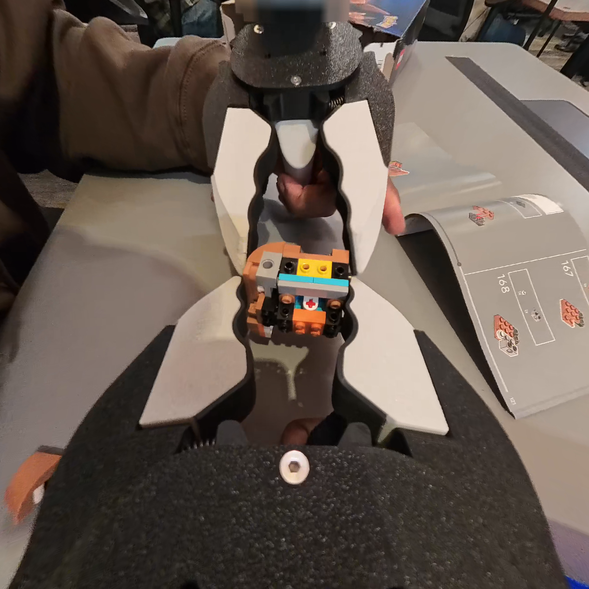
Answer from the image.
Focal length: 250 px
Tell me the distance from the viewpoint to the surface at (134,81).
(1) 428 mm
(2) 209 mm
2
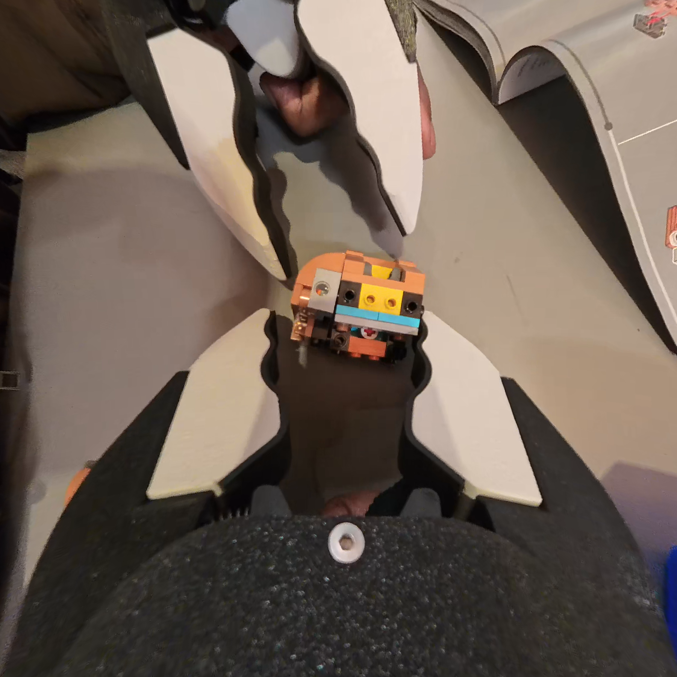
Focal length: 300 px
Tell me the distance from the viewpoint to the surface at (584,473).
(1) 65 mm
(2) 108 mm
1
